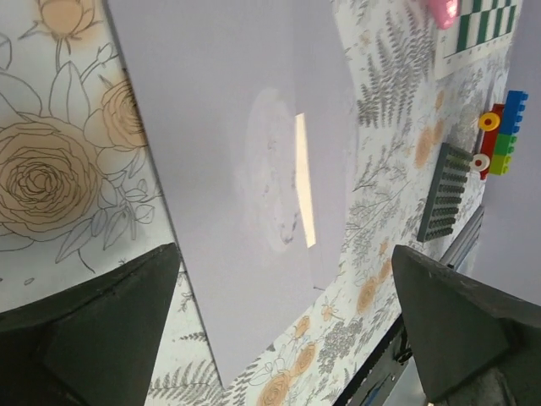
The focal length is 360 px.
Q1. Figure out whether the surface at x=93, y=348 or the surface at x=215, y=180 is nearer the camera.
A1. the surface at x=93, y=348

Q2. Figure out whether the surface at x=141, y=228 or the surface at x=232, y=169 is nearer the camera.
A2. the surface at x=141, y=228

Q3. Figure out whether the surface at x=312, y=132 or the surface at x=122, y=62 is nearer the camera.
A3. the surface at x=122, y=62

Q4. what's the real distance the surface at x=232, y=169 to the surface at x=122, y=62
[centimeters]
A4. 7.2 cm

